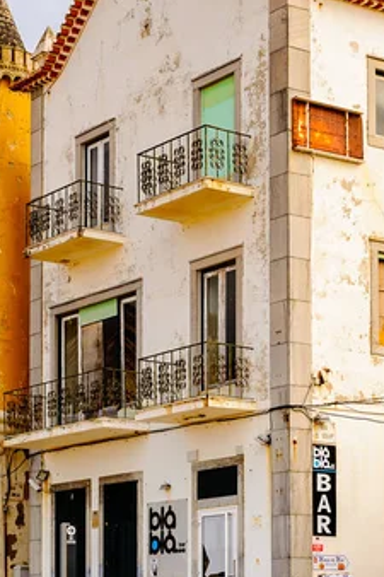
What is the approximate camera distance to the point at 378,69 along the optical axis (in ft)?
92.1

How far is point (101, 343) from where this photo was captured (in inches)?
1216

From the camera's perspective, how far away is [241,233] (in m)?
27.4

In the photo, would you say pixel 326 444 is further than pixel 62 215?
No

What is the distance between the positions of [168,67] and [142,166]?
1839 mm

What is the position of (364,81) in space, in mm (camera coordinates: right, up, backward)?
(2836, 3413, -27836)

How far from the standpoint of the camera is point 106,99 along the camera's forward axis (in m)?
31.4

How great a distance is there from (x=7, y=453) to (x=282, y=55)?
1114 centimetres

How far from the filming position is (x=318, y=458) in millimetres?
26184

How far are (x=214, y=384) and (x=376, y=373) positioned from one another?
2620mm

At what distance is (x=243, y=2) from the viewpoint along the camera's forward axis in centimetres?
2791

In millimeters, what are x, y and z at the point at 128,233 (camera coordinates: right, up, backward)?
(-1134, 996, -30215)

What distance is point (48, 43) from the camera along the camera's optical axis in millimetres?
35024

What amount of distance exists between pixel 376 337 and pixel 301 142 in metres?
3.43

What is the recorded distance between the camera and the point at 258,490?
86.7ft

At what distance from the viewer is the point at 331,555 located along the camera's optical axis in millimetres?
26079

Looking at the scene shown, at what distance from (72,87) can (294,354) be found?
8.92m

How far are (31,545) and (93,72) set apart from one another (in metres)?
9.12

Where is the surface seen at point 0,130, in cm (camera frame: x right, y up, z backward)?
(-396, 327, -3477)
